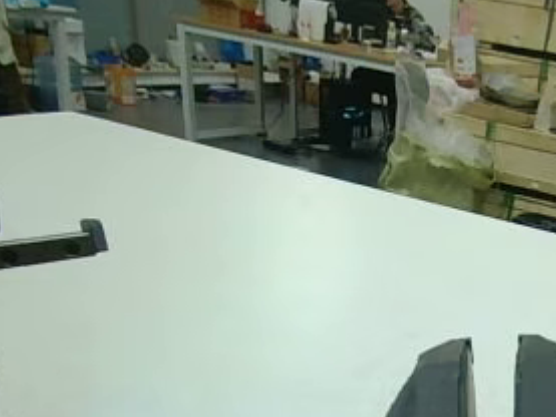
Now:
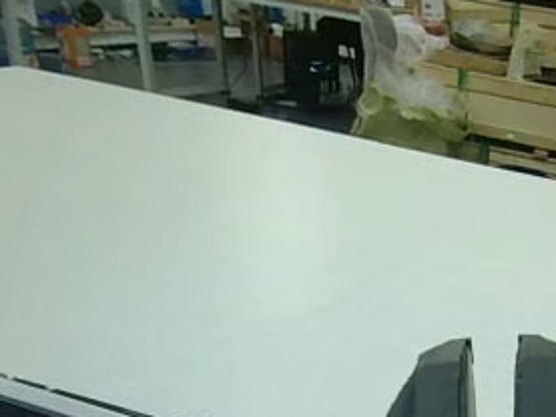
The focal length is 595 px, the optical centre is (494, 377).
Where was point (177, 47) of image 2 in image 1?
[218, 89]
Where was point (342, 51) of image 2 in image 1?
[375, 98]
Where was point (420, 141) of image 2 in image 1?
[447, 189]
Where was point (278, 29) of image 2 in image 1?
[315, 76]
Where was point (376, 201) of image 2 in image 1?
[409, 259]
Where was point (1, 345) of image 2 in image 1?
[48, 401]
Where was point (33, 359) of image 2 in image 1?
[79, 416]
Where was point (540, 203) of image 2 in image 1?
out of view
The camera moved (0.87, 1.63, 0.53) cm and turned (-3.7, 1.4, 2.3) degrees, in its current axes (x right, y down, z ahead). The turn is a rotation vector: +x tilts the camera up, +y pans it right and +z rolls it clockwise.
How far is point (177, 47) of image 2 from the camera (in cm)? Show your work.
In image 1: (218, 89)
Lens distortion: small
Corrected for the turn = (218, 89) rotated by (3.7, -1.4, -2.3) degrees = (178, 48)
Shift in x = 178 - 177 = 1 px, too small to triangulate
Depth ≈ 387.0 cm
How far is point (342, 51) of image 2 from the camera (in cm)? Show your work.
In image 1: (375, 98)
Lens distortion: small
Corrected for the turn = (375, 98) rotated by (3.7, -1.4, -2.3) degrees = (343, 53)
Shift in y = 53 - 51 = 2 px, too small to triangulate
Depth ≈ 346.3 cm
